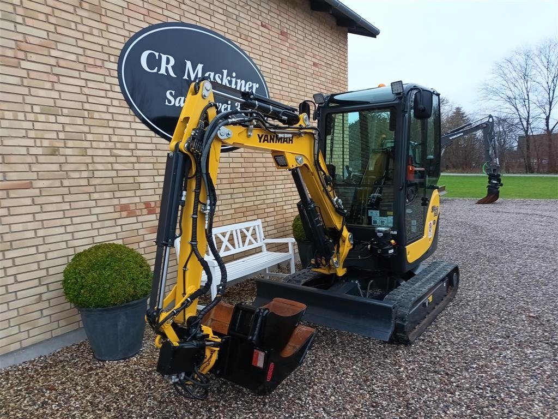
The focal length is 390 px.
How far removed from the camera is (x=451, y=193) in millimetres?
19578

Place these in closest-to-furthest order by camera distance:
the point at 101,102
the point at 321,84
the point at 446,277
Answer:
the point at 101,102 → the point at 446,277 → the point at 321,84

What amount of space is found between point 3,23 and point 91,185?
151 cm

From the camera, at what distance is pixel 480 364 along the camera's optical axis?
3281 millimetres

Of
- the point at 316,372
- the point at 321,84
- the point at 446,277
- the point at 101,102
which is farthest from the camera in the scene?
the point at 321,84

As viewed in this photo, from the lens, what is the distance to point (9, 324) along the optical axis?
3.34m

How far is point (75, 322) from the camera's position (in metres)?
3.80

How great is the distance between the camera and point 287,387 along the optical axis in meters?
3.03

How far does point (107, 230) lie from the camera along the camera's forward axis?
4031 mm

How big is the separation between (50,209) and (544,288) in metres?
5.88

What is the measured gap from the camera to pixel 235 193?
5.55 m

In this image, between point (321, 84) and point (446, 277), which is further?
point (321, 84)

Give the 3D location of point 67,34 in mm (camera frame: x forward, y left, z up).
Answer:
(3635, 1966, 1631)

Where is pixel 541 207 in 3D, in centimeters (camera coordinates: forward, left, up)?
(1321, -888, 8)

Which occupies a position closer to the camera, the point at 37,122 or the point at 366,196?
the point at 37,122

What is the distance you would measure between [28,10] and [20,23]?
152 mm

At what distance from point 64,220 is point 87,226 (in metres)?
0.23

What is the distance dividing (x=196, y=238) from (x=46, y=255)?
182cm

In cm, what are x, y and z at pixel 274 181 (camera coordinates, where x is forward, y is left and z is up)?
(637, 7, 46)

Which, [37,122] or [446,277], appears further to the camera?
[446,277]

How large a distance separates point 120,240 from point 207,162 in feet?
6.85

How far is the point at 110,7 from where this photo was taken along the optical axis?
157 inches

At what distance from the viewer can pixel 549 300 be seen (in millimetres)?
4695
